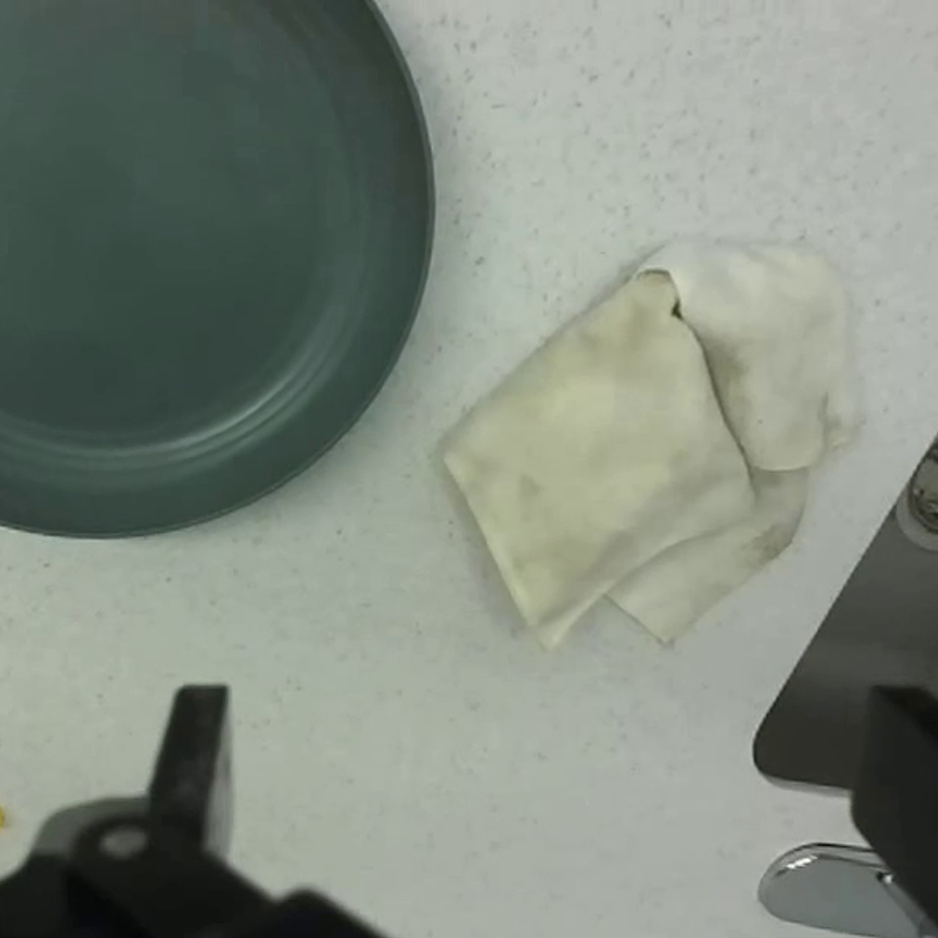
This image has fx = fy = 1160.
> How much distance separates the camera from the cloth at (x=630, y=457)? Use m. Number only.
0.500
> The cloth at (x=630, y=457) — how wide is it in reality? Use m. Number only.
0.189
